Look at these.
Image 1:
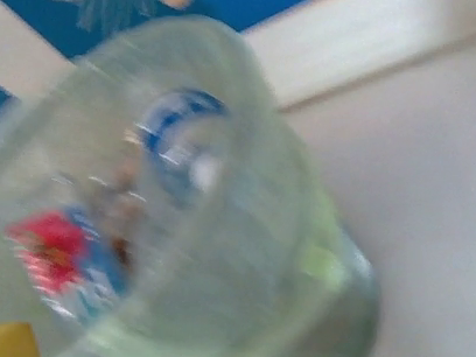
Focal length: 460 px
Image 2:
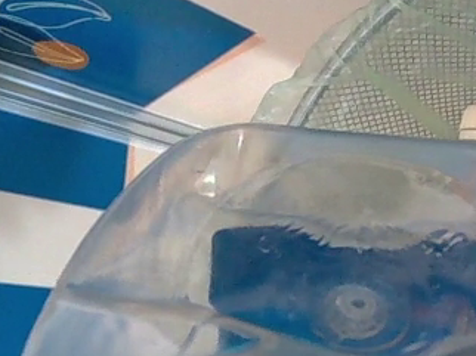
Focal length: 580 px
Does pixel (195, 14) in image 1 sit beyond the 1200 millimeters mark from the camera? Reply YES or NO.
NO

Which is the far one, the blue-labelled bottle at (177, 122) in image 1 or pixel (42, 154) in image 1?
Farther: pixel (42, 154) in image 1

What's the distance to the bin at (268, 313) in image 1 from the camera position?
Approximately 245 millimeters.

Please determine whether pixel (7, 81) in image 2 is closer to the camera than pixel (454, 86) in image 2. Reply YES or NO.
NO

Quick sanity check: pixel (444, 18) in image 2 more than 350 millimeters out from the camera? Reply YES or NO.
NO

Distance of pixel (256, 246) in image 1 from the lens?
The depth is 215 millimeters.

